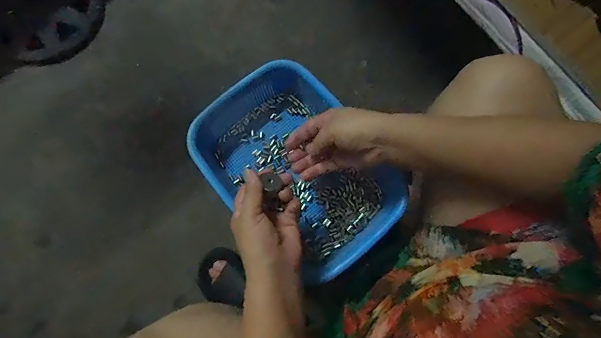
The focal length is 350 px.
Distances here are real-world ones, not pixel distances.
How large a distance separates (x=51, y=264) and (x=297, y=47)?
780mm

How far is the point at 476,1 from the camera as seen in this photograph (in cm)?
48.6

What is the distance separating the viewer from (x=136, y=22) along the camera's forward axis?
88.3 centimetres

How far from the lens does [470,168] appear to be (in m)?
0.425

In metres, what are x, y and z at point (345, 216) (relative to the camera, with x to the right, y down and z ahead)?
(0.068, 0.071, 0.522)

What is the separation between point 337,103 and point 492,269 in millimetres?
284

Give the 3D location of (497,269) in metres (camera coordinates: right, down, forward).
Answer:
(0.225, 0.114, 0.396)

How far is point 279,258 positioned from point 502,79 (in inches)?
13.48

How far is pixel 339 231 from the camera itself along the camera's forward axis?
0.518 m

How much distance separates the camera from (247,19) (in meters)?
0.898

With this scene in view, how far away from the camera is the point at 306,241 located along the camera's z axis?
0.508m

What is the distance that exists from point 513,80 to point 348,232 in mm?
291

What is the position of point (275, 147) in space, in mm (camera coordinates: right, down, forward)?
(-40, -33, 545)

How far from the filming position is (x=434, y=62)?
0.780 metres

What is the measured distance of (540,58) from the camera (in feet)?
1.512

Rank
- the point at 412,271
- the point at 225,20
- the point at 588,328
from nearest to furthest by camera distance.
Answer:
the point at 588,328, the point at 412,271, the point at 225,20

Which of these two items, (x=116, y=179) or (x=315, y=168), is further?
(x=116, y=179)

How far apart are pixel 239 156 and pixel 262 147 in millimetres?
38

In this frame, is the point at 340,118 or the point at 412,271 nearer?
the point at 340,118

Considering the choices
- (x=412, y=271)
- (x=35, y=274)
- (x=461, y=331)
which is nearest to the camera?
(x=461, y=331)

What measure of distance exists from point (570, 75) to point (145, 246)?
0.908 meters

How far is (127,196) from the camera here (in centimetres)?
87.6

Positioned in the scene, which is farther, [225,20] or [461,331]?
[225,20]
